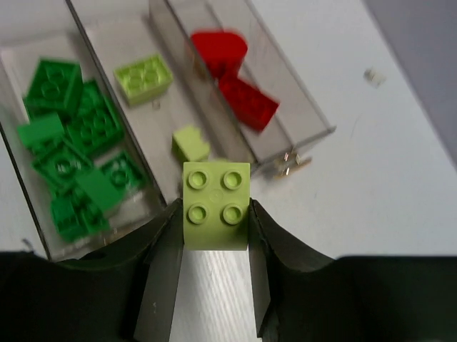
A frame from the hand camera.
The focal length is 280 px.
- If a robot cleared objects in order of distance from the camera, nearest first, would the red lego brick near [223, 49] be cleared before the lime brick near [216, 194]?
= no
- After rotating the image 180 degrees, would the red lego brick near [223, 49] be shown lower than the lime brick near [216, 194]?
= yes
